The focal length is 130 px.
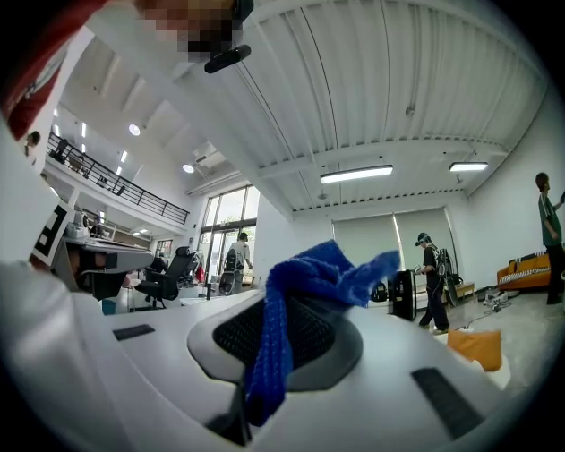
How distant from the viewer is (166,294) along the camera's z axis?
1.300 m

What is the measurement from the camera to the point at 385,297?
2443 millimetres

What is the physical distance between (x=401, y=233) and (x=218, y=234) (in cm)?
631.0

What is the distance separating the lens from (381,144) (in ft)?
5.169

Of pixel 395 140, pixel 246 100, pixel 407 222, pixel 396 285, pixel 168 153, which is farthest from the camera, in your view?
pixel 168 153

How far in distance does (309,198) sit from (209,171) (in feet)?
17.265

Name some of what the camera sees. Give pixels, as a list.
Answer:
- white ribbed ceiling (371, 87)

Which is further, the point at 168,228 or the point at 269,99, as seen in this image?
the point at 168,228

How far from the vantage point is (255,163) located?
7.301 ft

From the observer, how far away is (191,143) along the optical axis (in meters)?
4.370

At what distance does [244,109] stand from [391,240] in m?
4.022

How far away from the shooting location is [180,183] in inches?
235.77

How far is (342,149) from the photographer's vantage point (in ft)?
5.912

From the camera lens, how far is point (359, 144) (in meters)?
1.723

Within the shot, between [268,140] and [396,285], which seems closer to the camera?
[268,140]

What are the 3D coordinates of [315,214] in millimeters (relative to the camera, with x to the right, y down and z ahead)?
(930, -326, 3742)

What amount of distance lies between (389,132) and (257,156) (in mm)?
2082

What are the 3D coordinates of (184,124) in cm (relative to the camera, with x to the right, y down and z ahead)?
(-347.3, -361.6, 352.9)
